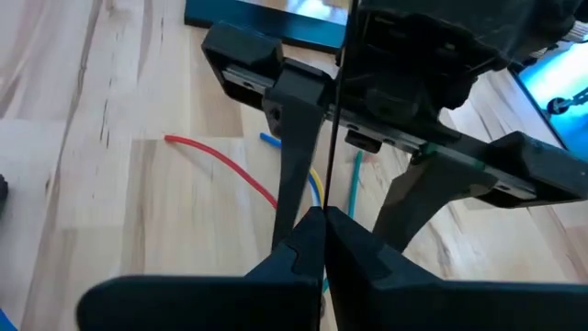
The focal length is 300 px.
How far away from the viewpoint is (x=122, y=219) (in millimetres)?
198

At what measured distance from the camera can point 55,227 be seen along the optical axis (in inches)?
7.23

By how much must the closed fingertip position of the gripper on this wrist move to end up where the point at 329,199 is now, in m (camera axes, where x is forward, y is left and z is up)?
(0.146, -0.018, -0.008)

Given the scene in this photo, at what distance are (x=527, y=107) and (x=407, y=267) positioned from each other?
504mm

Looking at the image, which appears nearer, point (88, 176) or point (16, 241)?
point (16, 241)

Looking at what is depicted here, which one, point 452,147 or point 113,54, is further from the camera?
point 113,54

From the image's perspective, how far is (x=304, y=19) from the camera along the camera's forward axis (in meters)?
0.364

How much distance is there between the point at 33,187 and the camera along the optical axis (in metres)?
0.191

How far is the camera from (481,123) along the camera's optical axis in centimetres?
38.0

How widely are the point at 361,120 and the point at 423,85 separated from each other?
0.107ft

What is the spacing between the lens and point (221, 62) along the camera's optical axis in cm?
14.3

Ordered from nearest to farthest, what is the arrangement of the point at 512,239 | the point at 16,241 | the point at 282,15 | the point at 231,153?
the point at 16,241
the point at 231,153
the point at 512,239
the point at 282,15

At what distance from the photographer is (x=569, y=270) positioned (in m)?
0.300

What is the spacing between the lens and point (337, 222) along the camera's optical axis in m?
0.088

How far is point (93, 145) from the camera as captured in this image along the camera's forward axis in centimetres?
21.6

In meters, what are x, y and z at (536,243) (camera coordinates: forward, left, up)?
(0.305, -0.248, -0.077)

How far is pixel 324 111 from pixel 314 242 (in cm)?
8.5

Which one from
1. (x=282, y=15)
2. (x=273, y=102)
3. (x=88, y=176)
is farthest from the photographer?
(x=282, y=15)

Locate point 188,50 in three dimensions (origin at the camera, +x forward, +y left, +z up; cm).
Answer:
(29.2, 10.6, 11.7)

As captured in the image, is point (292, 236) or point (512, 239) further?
point (512, 239)

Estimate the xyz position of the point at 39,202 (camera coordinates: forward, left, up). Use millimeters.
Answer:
(187, 164, -22)

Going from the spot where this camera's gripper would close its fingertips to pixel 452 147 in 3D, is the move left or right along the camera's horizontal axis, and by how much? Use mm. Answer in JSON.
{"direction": "right", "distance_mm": 64}

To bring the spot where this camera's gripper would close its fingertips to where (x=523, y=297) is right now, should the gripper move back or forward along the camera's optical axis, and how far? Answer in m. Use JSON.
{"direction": "back", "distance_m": 0.075}

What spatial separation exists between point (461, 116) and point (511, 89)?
0.485 ft

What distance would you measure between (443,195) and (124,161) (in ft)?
0.692

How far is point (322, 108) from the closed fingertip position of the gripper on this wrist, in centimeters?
5.2

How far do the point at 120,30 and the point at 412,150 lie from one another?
0.935ft
